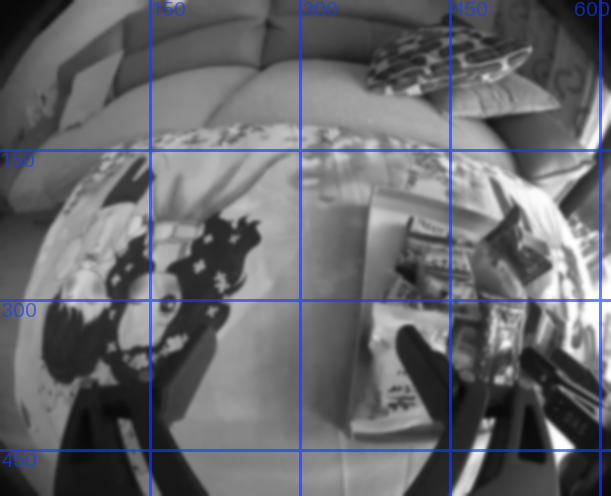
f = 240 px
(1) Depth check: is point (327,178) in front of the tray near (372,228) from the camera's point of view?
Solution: Nope
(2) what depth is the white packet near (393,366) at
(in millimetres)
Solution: 130 mm
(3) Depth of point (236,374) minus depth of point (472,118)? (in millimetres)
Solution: -223 mm
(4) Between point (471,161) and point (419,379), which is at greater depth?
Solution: Point (471,161)
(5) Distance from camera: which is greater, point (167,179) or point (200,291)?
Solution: Point (167,179)
